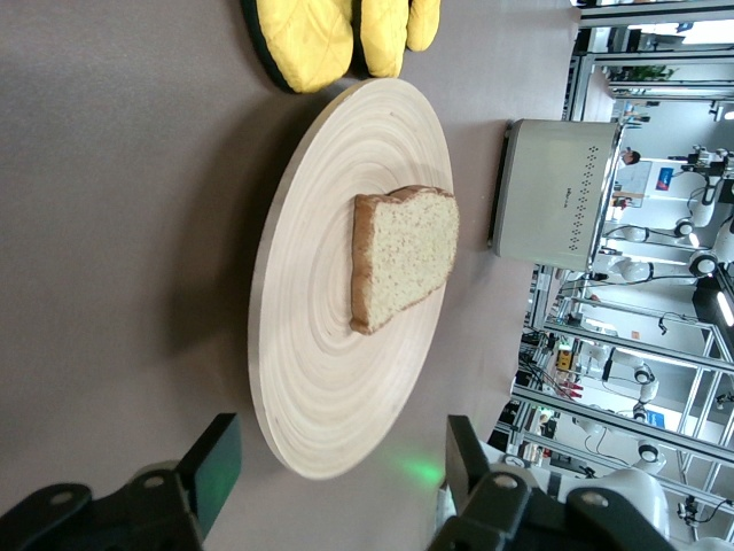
Say the depth of the toast at column 403, row 254. Give it in cm. Digits only.
38.9
For this image, is the camera closer to the point at column 507, row 157 or not, when compared with the plate at column 315, row 357? (Y/N)
N
Who's closer to the camera, the point at column 24, row 160 or the point at column 356, row 282?
point at column 24, row 160
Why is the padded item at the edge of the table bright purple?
The padded item is actually yellow with dark edging, not purple.
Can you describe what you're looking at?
I see a tabletop with a slice of bread on a round wooden plate, a pale toaster-like appliance and something yellow and padded nearby, and robot arms and metal frames in the background.
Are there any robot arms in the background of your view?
Yes, there are several.
